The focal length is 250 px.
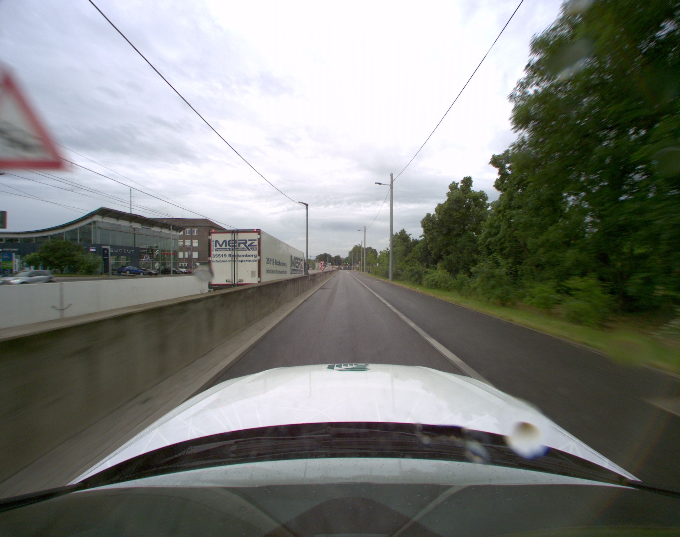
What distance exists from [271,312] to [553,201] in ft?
51.4

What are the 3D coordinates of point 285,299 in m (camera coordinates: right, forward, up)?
(-2.35, 10.04, -1.26)

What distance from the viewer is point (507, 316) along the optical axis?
678 centimetres

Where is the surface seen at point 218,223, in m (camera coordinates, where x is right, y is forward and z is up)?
(-5.62, 11.35, 1.90)

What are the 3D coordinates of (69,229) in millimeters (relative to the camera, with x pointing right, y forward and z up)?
(-47493, 43873, 6388)

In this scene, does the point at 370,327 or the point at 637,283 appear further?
the point at 637,283

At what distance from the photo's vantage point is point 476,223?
73.5 ft

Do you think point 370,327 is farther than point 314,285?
No

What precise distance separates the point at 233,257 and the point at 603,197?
14.7 m

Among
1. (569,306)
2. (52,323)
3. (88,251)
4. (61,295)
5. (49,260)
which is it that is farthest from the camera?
(88,251)

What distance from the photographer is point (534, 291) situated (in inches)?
350

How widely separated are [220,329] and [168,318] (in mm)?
1492

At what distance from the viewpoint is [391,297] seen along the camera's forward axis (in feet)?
38.9

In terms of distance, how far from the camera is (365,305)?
32.1 feet

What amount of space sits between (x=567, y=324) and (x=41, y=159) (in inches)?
368

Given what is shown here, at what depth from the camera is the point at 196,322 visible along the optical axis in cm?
401

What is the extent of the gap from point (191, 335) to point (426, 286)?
56.1 ft

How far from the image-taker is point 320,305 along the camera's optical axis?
385 inches

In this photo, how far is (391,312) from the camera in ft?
27.3

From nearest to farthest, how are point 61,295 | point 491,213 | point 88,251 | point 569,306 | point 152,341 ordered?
1. point 152,341
2. point 569,306
3. point 61,295
4. point 491,213
5. point 88,251

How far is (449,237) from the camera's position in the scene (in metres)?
24.2

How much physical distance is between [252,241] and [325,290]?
6.00 metres

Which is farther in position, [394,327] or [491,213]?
[491,213]
